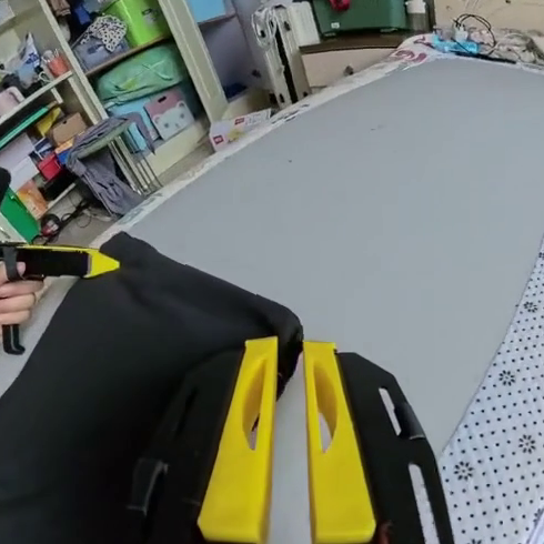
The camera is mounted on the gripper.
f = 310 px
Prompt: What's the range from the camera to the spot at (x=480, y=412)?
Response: About 16.0 centimetres

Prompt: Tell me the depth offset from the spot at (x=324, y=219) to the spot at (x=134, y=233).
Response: About 14.9 centimetres

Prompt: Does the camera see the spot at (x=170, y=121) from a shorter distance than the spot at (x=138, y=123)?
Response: No

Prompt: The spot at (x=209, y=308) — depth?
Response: About 28.6 centimetres

